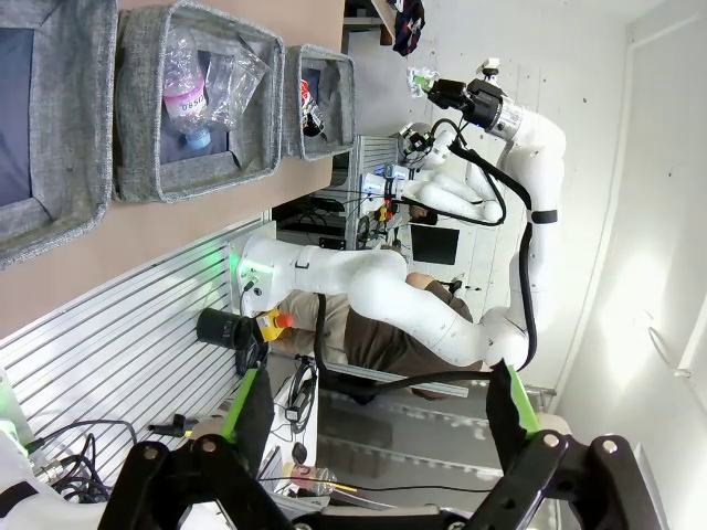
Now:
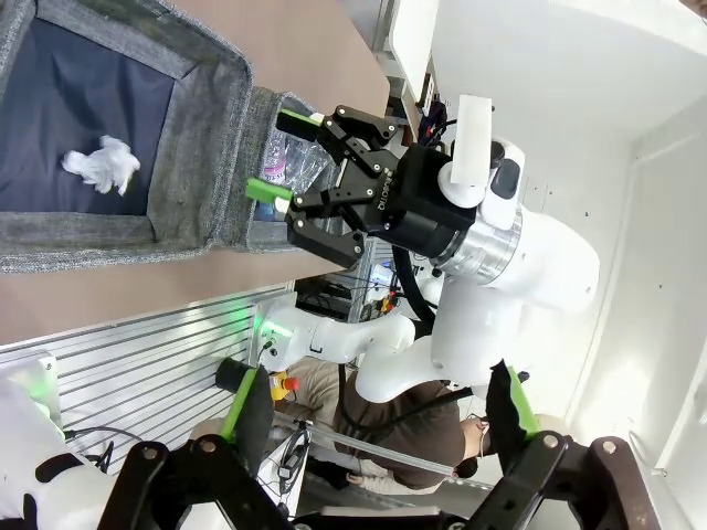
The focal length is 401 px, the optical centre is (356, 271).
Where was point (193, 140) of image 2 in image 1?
[70, 91]
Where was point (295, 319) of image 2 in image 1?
[274, 253]
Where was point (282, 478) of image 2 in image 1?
[291, 421]
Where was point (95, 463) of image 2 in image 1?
[74, 464]
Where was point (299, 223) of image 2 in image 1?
moved
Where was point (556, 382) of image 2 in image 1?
[570, 275]
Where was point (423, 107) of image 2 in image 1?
[396, 3]
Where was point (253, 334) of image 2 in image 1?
[231, 276]
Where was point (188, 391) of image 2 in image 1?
[167, 355]
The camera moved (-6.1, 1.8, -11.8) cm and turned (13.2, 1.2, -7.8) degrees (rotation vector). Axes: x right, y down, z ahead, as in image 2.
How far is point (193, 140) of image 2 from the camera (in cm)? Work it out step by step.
Match in image 1: (70, 91)
Lens distortion: too large to triangulate
Estimated depth ≈ 42.4 cm
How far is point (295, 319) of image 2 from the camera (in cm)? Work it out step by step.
Match in image 1: (274, 253)
Lens distortion: small
Corrected for the turn = (274, 253) rotated by (-13.2, -1.2, 7.8) degrees = (261, 334)
Disparity in x = 261 − 295 = -34 px
Pixels from centre = 261 − 356 = -95 px
Depth = (focal length × move right − pixels from centre × move ahead) ÷ disparity = (401 × (-6.1) − (-95) × (-11.8)) ÷ (-34) = (-2446.1 − 1121) ÷ (-34) = -3567.1 ÷ (-34) = 104.9 cm
